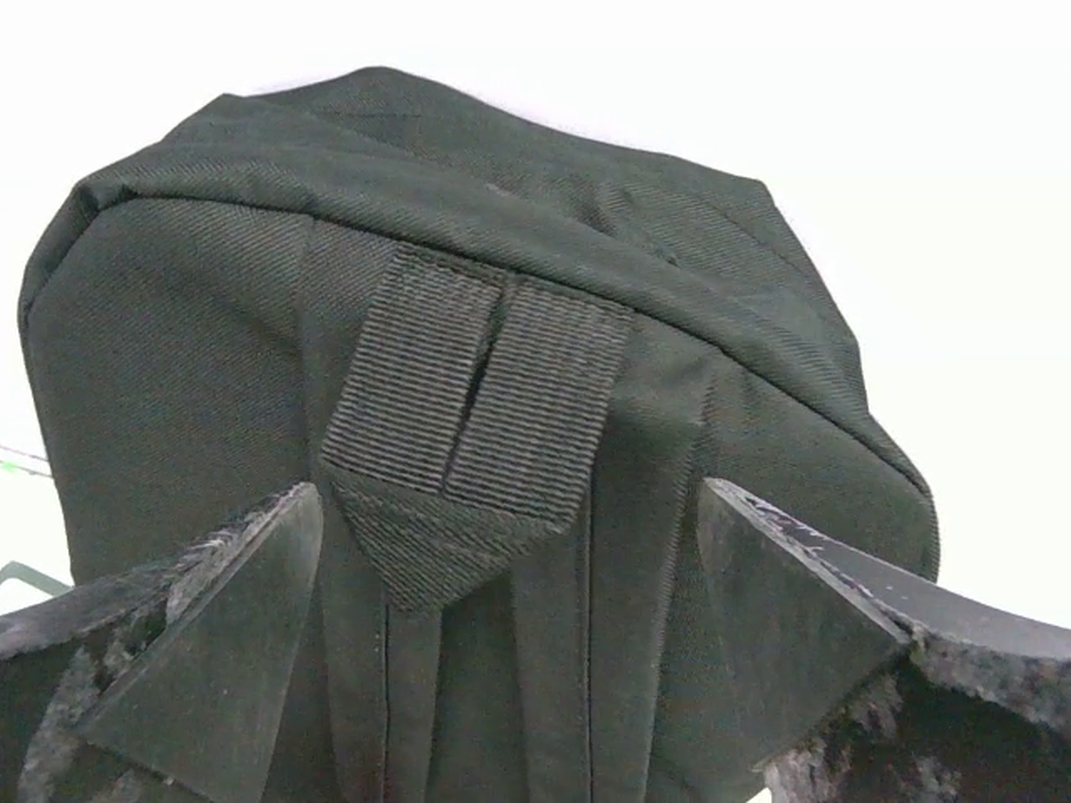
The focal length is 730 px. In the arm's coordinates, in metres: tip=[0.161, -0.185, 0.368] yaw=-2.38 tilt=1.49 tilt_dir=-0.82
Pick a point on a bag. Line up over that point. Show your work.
Bag: pixel (392, 296)
Spot straight below the gripper: (506, 498)
Error right in the image ~ -0.026 m
Error up in the image ~ 0.041 m
Image right, in the arm's axes = (cos(yaw), sin(yaw)) = (cos(-2.38), sin(-2.38)) = (-0.724, -0.690)
Image up, in the arm's axes = (-sin(yaw), cos(yaw)) = (0.690, -0.724)
Move = error right * image right + error up * image up = -0.026 * (-0.724, -0.690) + 0.041 * (0.690, -0.724) = (0.047, -0.012) m
New position = tip + move = (0.161, -0.185) + (0.047, -0.012) = (0.208, -0.197) m
Distance to move = sqrt(0.047**2 + (-0.012)**2) = 0.049 m
Already lined up (within 0.02 m)? 0.049 >= 0.02, so no
